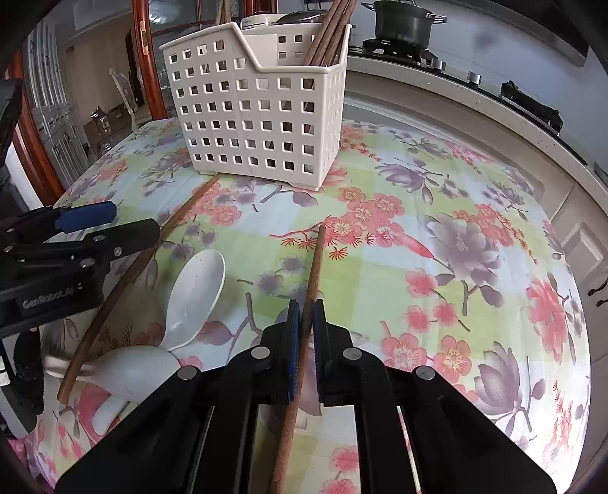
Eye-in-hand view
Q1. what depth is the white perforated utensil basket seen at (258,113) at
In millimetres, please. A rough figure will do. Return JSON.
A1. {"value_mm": 154}

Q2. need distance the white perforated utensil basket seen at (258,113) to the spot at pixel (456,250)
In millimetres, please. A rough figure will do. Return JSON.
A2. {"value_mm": 189}

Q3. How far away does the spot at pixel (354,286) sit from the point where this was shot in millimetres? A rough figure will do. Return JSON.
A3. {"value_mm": 143}

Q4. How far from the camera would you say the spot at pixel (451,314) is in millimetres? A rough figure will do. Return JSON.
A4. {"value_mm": 128}

